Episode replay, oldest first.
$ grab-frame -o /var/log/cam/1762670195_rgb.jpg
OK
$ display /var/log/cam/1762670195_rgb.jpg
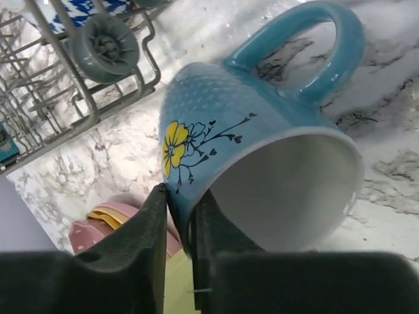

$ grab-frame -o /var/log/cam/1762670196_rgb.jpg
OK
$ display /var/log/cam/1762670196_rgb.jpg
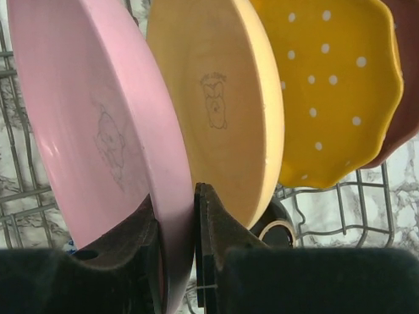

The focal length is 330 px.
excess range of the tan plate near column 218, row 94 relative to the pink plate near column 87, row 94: 5 cm
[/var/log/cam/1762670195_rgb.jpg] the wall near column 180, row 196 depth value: 13 cm
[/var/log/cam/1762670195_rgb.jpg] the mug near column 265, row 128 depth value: 12 cm
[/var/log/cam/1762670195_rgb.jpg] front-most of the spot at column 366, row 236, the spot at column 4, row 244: the spot at column 366, row 236
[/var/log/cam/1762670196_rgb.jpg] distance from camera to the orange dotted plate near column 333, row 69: 27 cm
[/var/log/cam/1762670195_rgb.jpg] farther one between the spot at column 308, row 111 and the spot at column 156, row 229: the spot at column 308, row 111
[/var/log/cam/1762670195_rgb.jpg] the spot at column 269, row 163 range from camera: 18 cm
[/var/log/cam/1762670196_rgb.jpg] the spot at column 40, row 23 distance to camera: 19 cm
